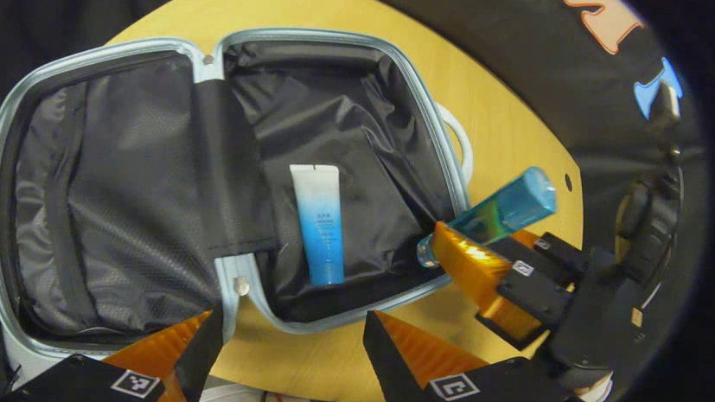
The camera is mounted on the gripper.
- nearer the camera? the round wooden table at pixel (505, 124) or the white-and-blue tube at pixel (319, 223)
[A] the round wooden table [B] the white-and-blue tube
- B
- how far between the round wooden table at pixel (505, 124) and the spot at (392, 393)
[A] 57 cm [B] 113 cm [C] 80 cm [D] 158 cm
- A
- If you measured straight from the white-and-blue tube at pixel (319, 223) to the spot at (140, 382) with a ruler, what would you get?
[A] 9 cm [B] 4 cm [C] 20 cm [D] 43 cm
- C
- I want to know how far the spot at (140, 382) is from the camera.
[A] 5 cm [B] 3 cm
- A
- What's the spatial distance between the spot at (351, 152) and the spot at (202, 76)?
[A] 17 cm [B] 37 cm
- A
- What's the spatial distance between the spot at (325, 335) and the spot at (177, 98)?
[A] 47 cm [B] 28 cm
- B
